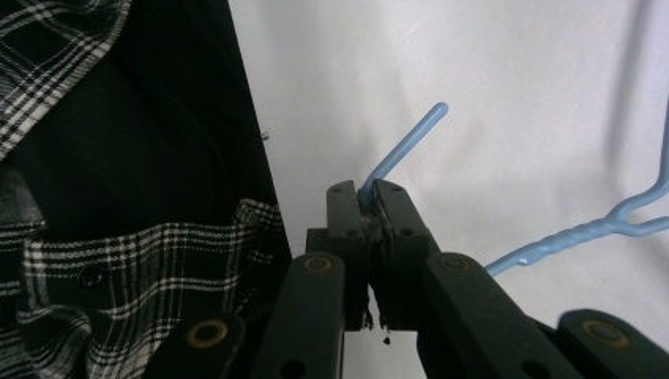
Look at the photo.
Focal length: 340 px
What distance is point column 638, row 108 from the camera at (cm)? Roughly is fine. 12
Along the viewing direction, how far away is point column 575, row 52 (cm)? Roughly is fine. 13
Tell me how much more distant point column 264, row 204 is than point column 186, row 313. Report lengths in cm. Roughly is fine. 5
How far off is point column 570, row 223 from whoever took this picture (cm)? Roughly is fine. 13
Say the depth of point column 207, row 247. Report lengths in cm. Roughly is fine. 19
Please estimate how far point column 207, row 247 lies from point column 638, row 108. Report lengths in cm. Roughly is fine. 20
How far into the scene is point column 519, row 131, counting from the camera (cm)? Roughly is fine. 13
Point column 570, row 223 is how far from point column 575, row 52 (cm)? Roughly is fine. 6
